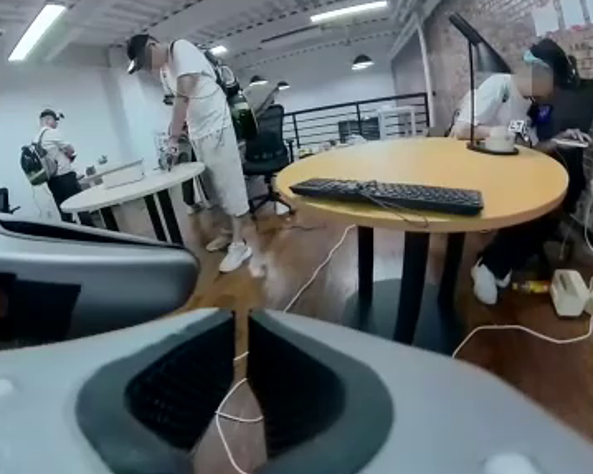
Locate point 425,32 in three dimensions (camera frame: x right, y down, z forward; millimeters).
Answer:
(2809, -3840, 3812)

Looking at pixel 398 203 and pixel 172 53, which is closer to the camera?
pixel 398 203

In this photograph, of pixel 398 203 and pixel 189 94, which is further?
pixel 189 94

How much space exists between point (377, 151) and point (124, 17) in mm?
4235

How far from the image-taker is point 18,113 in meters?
1.805

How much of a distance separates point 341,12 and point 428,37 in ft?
6.821

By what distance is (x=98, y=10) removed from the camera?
4.960 feet

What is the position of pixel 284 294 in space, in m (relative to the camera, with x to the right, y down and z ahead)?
(-0.063, 0.347, 1.516)

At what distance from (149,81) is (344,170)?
17.517 feet

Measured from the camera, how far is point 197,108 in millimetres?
1372

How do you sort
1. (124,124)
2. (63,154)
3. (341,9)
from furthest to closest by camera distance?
(124,124), (341,9), (63,154)

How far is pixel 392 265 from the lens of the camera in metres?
1.652

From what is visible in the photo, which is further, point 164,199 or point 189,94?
point 164,199

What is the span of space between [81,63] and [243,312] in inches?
187.71

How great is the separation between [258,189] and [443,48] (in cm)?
394.1

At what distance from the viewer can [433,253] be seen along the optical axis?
1.668m

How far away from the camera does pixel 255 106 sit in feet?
7.863

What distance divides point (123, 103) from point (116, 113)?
0.889 ft

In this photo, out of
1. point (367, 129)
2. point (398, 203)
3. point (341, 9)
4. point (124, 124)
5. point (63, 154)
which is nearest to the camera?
point (398, 203)

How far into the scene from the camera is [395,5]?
358.7 centimetres

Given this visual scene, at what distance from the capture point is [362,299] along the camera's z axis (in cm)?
140.0

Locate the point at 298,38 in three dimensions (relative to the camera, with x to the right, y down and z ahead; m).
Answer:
(0.223, -4.266, 4.418)

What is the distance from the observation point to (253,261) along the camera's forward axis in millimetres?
1882
